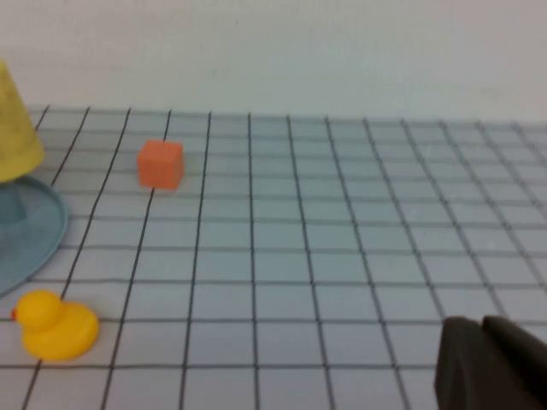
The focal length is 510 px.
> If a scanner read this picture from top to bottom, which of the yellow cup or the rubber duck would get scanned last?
The rubber duck
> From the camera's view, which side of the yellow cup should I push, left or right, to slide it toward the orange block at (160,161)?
Left
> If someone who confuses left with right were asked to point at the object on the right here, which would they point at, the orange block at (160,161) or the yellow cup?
The yellow cup
